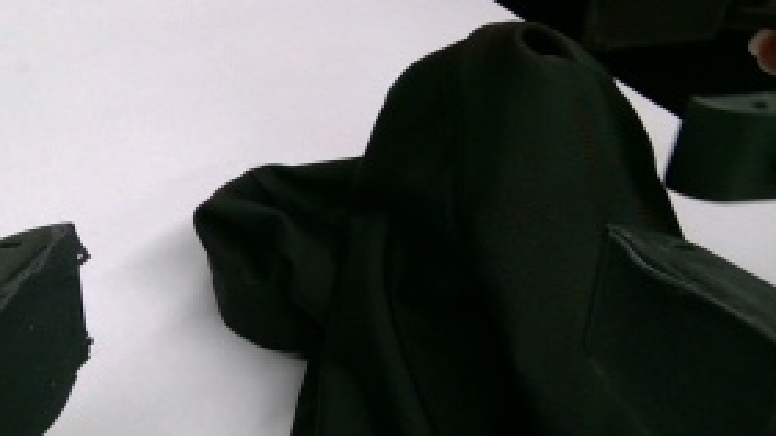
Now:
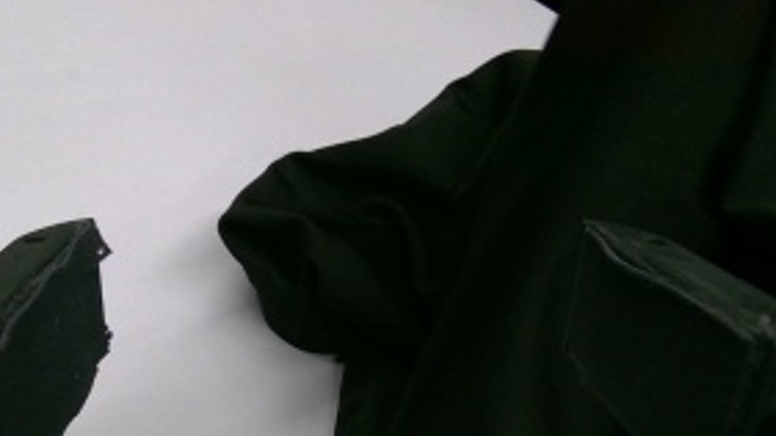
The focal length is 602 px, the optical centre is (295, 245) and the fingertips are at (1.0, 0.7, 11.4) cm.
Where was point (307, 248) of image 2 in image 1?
[283, 244]
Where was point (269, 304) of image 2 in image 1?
[232, 307]
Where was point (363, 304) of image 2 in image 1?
[325, 307]
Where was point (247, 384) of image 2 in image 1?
[211, 389]
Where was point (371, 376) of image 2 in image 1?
[325, 384]
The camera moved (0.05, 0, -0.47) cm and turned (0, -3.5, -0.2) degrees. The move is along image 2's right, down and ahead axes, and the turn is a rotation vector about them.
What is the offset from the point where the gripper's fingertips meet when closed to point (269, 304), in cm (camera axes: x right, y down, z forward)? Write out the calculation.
Same point in image 1: (232, 307)
Lens distortion: small
Without the rotation = (232, 307) rotated by (0, 3.5, 0.2) degrees = (269, 307)
Disparity in y = 307 − 304 = 3 px, too small to triangulate
Depth ≈ 20.8 cm
Right of the camera = (x − centre x) × depth / focal length = (269 − 295) × 20.8 / 602 = -0.9 cm
Down from the camera = (y − centre y) × depth / focal length = (304 − 245) × 20.8 / 602 = 2.0 cm
Offset = (right, down, depth) − fingertips = (-0.9, 2.0, 20.8) − (1.0, 0.7, 11.4) = (-1.9, 1.3, 9.4) cm
Would the fingertips close on that exact spot? no
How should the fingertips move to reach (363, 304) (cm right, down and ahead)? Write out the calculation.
Same point in image 1: (325, 307)
Lens distortion: small
Without the rotation = (325, 307) rotated by (0, 3.5, 0.2) degrees = (362, 307)
Disparity in y = 307 − 304 = 3 px, too small to triangulate
Depth ≈ 19.1 cm
Right of the camera = (x − centre x) × depth / focal length = (363 − 295) × 19.1 / 602 = 2.2 cm
Down from the camera = (y − centre y) × depth / focal length = (304 − 245) × 19.1 / 602 = 1.9 cm
Offset = (right, down, depth) − fingertips = (2.2, 1.9, 19.1) − (1.0, 0.7, 11.4) = (1.2, 1.2, 7.7) cm
Would the fingertips close on that exact spot? no
